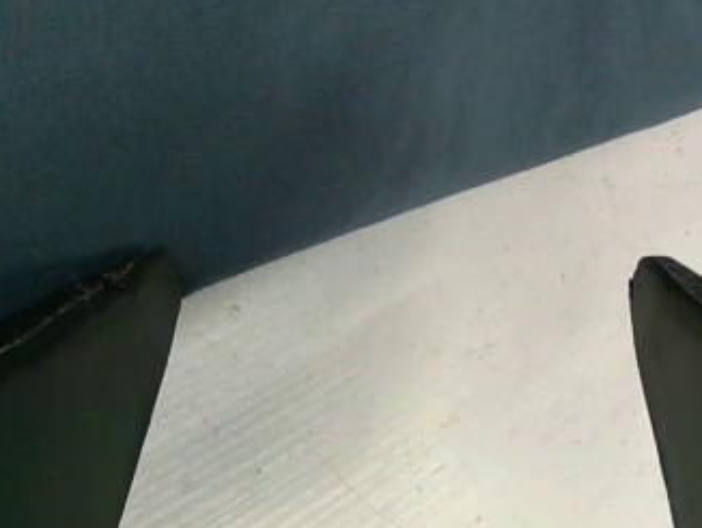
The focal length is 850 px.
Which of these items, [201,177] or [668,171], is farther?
[668,171]

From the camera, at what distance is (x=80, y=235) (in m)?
0.145

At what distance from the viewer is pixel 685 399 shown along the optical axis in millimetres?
118

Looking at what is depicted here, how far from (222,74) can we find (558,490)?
17.5 centimetres

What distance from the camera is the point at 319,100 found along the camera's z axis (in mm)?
162

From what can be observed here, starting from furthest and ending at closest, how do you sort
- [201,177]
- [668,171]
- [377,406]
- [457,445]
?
[668,171]
[457,445]
[377,406]
[201,177]

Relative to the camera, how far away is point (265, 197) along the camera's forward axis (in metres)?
0.163

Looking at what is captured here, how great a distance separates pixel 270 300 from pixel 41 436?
69mm

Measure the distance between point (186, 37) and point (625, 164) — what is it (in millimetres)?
138

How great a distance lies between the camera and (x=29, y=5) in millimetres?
128

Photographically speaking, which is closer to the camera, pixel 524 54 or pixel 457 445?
pixel 524 54

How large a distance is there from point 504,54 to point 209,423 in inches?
3.98

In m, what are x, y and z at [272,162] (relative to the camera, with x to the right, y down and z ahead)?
(-0.015, -0.019, 0.161)

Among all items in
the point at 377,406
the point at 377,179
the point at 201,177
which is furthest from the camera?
the point at 377,406

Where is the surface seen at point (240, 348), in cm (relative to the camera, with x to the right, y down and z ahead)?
(-2.2, 1.6, 17.3)

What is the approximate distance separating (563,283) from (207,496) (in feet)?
0.358

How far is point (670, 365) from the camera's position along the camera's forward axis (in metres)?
0.125

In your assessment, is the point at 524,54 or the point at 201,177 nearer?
the point at 201,177

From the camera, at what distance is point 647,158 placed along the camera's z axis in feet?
0.778

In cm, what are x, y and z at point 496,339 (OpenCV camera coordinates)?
(3.8, 2.0, 22.1)

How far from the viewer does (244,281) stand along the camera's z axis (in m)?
0.169

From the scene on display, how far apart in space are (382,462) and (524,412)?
5.1cm

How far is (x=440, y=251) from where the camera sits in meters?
0.199
